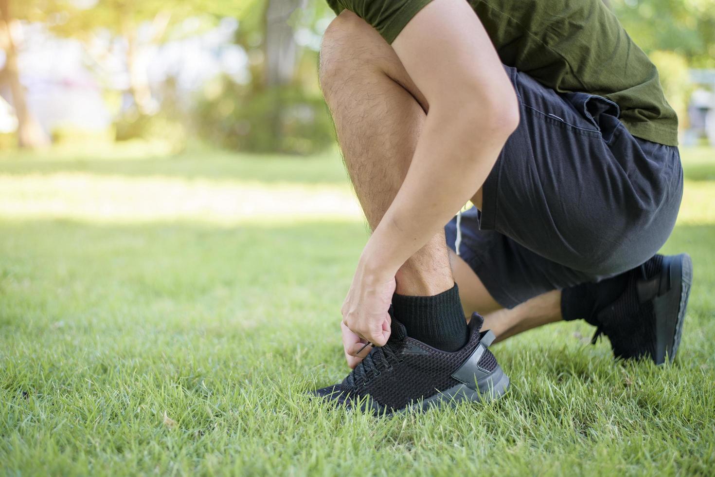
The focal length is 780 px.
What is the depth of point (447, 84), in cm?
94.1
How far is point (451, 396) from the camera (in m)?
1.148
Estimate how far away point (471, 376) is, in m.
1.153
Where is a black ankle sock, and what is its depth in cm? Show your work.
Pixel: (433, 319)
Endpoints: (392, 302), (468, 333)
Apparent size = √((468 − 392)² + (333 − 302)²) = 82 px
True size ≈ 11.9 cm
Depth = focal length × true size / apparent size = 780 × 11.9 / 82 = 113.2 cm
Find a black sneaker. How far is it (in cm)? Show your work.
Pixel: (420, 375)
Endpoints: (314, 392), (496, 363)
Apparent size = √((496 − 314)² + (392 − 363)²) = 184 px
True size ≈ 27.0 cm
Depth = focal length × true size / apparent size = 780 × 27.0 / 184 = 114.5 cm
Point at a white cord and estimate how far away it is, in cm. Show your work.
Pixel: (458, 232)
Endpoints: (457, 254), (459, 209)
Apparent size = √((459 − 457)² + (254 − 209)²) = 45 px
True size ≈ 7.9 cm
Depth = focal length × true size / apparent size = 780 × 7.9 / 45 = 136.9 cm
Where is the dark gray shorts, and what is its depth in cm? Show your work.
Pixel: (567, 197)
Endpoints: (479, 274), (642, 139)
Apparent size = √((642 − 479)² + (274 − 139)²) = 212 px
True size ≈ 30.6 cm
Depth = focal length × true size / apparent size = 780 × 30.6 / 212 = 112.6 cm
